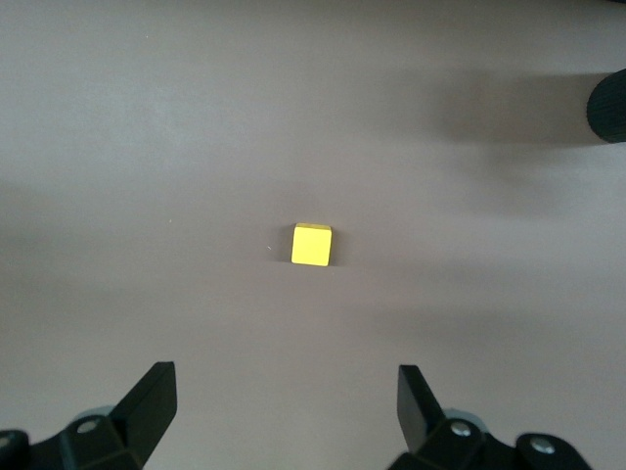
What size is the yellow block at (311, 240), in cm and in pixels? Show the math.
Real size ~ 5.4 cm
Endpoints: (309, 264), (313, 224)
Size in the image = sqrt((313 - 309)**2 + (264 - 224)**2) = 40 px
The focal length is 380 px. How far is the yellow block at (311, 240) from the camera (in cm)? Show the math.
Distance from the camera = focal length * real size / size in the image = 380 * 5.4 / 40 = 51.3 cm
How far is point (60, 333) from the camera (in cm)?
58.6
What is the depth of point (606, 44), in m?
0.507
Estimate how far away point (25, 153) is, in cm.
54.2
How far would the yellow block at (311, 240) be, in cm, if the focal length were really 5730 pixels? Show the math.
Distance from the camera = focal length * real size / size in the image = 5730 * 5.4 / 40 = 773.6 cm
